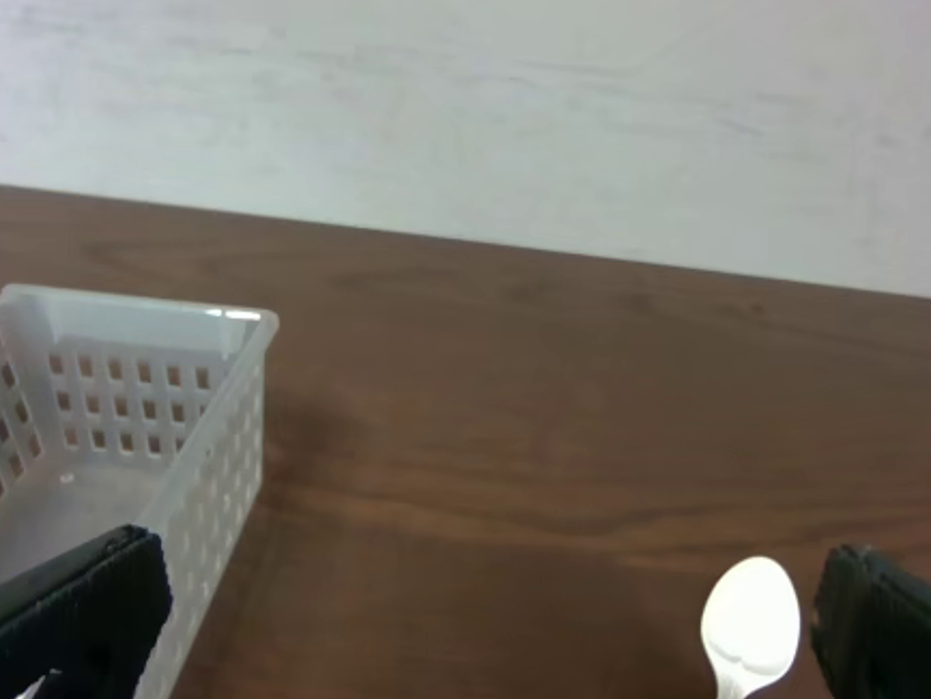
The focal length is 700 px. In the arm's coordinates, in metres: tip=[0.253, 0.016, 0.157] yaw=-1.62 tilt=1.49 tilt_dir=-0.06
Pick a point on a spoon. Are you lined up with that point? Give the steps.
Spoon: pixel (747, 631)
Going straight down, the gripper lands: below the image
Gap right in the image ≈ 0.112 m
Gap up in the image ≈ 0.122 m
Image right, in the arm's axes = (cos(yaw), sin(yaw)) = (cos(-1.62), sin(-1.62)) = (-0.049, -0.999)
Image up, in the arm's axes = (-sin(yaw), cos(yaw)) = (0.999, -0.049)
Move = gap right × image right + gap up × image up = 0.112 × (-0.049, -0.999) + 0.122 × (0.999, -0.049) = (0.116, -0.118) m
New position = tip + move = (0.253, 0.016) + (0.116, -0.118) = (0.369, -0.102) m
Length of the move = √(0.116² + (-0.118)²) = 0.165 m
Lined up (within 0.02 m)? 0.165 ≥ 0.02, so no
